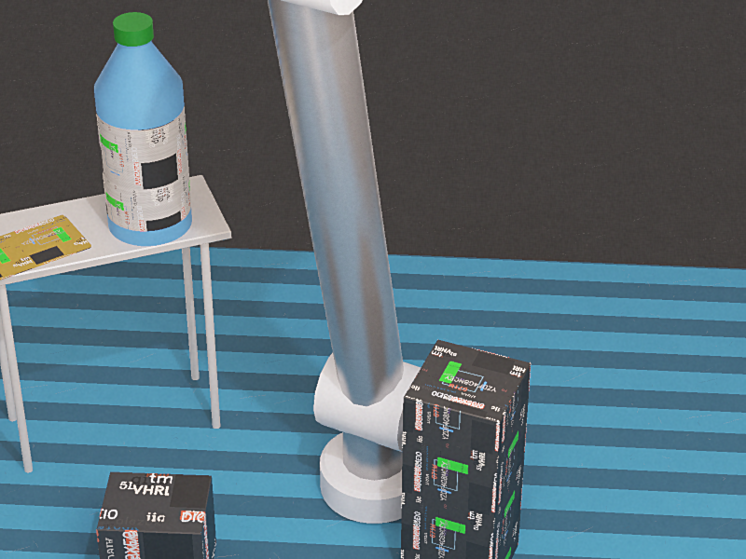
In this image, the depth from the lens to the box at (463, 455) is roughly 4.6 feet.
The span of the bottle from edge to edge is 0.2 feet.
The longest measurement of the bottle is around 0.6 feet.
